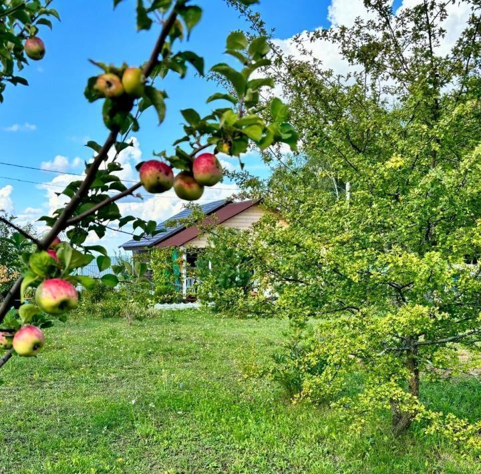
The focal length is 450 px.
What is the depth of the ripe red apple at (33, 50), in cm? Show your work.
Endpoints: (34, 36), (34, 60)
Real size ≈ 8.3 cm
Size in pixels = 60 - 36 = 24 px
Depth = focal length × real size / size in pixels = 450 × 8.3 / 24 = 155.6 cm
